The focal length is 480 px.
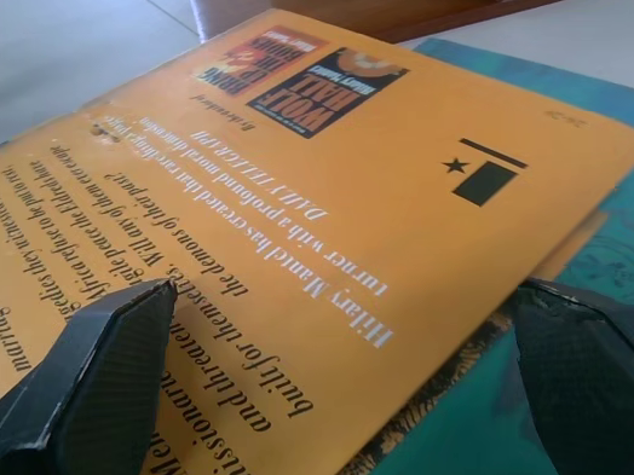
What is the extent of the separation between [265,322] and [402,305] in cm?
2.9

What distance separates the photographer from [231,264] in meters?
0.11

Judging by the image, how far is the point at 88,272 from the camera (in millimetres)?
114

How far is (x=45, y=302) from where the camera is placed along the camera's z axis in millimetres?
108

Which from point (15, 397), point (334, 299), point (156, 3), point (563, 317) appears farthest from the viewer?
point (156, 3)

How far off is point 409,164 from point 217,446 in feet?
0.26

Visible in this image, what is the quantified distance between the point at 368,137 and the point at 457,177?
0.098 ft

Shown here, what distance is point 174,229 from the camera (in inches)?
4.72

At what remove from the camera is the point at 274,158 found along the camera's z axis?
135 millimetres

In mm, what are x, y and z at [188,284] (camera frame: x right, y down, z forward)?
(-30, 11, 108)

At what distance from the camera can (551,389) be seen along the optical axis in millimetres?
81

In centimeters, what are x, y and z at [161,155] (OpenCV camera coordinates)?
(-4.7, -2.5, 14.2)

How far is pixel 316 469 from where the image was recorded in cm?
8.1

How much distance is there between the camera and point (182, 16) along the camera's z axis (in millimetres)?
360

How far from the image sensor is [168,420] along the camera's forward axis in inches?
3.55

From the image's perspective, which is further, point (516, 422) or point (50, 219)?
point (50, 219)

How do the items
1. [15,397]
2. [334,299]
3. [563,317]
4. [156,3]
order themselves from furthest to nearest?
[156,3]
[334,299]
[563,317]
[15,397]

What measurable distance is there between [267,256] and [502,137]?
0.07 metres

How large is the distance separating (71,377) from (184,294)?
47 mm

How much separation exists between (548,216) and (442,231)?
2.5 cm

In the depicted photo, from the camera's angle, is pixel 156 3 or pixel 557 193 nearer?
pixel 557 193

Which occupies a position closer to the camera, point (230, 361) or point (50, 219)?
point (230, 361)

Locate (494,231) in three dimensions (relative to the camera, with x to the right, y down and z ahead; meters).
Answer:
(0.040, -0.001, 0.108)
